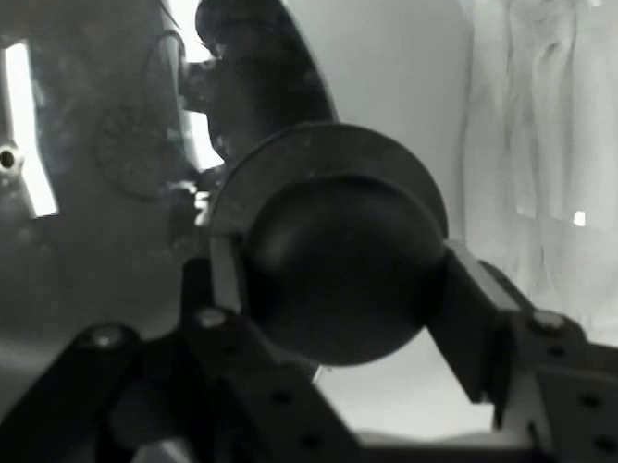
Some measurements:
* **more distant: pixel 512,133 or the black knob at 339,261:** pixel 512,133
* **pixel 353,171 distance from viewpoint:** 16.7 cm
* **viewer distance to pixel 294,241:** 15.8 cm
* **d(the black knob at 339,261, pixel 339,396):** 20.9 cm
